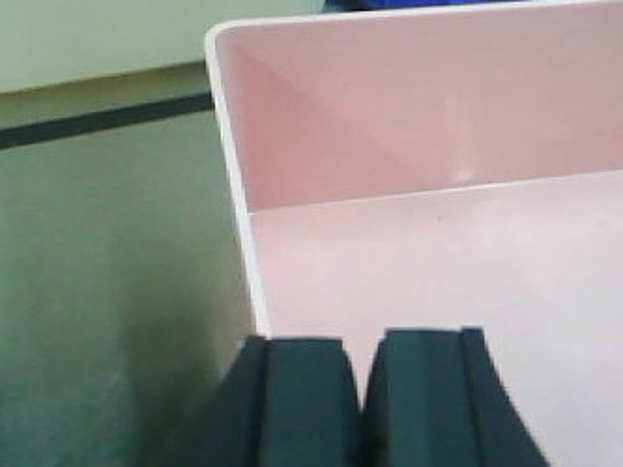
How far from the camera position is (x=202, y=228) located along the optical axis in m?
0.422

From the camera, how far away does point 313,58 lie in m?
0.374

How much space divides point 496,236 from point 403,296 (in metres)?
0.057

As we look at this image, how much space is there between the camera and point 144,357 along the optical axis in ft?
1.221

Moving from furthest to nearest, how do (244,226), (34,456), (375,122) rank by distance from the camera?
1. (375,122)
2. (34,456)
3. (244,226)

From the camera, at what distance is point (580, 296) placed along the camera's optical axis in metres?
0.391

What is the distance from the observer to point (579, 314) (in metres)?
0.385

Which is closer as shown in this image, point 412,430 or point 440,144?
point 412,430

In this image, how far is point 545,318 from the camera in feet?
1.256

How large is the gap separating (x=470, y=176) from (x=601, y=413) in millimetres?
130

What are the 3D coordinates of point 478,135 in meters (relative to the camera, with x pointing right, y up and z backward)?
(0.076, 0.045, -0.418)

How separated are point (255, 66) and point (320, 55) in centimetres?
2.7

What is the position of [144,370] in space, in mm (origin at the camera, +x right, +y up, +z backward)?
(-64, -53, -368)

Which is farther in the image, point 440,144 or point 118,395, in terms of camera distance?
point 440,144

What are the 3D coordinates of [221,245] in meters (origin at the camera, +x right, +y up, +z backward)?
(-0.040, -0.005, -0.415)

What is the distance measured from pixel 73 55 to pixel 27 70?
2.4 centimetres

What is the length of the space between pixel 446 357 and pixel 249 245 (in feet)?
0.575

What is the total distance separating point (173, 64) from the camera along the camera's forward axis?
1.621ft

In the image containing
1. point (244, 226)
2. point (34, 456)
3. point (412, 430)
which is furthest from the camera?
point (34, 456)

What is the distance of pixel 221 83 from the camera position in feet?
1.128

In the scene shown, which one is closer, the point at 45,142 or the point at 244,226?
the point at 244,226

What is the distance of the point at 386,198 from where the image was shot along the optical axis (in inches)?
16.94

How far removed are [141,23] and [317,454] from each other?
40.5cm
